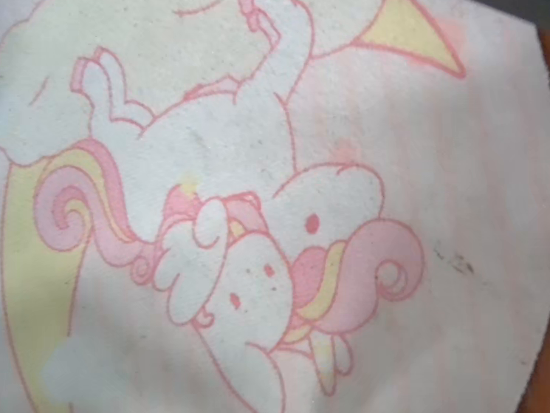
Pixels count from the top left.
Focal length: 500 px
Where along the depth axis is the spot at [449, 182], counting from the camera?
Close to 0.097 m.

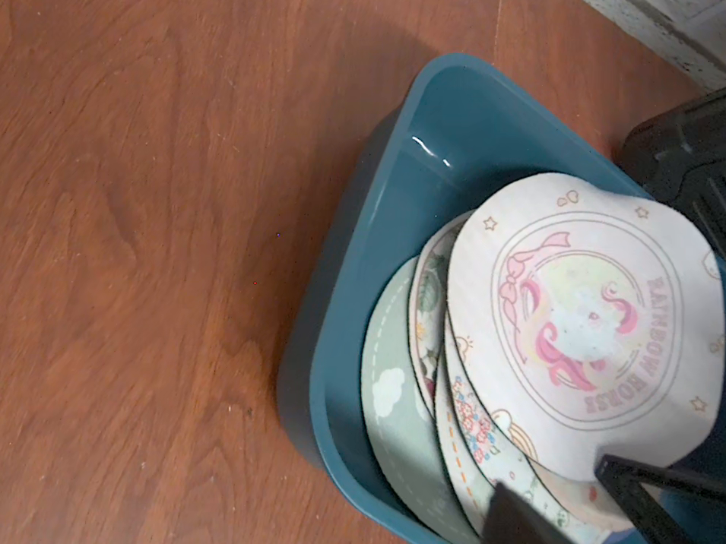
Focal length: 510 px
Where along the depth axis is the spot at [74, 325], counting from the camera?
Close to 0.231 m.

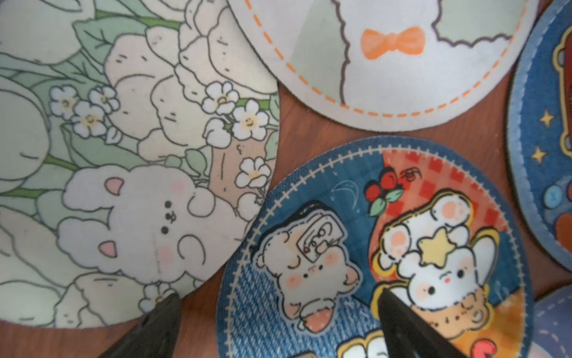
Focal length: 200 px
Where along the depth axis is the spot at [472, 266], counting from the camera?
Close to 0.116 m.

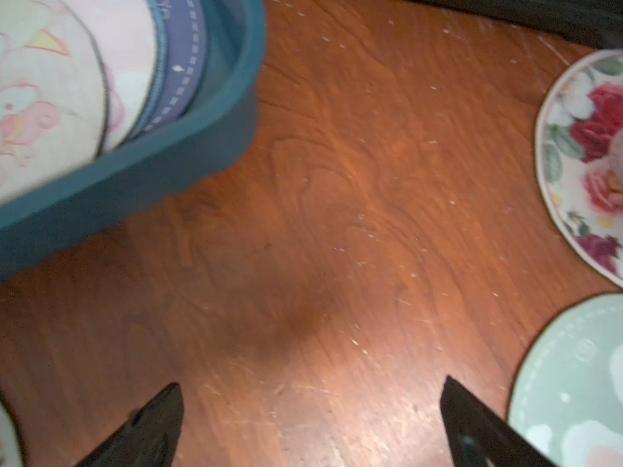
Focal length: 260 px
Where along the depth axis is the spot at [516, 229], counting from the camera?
Close to 0.180 m.

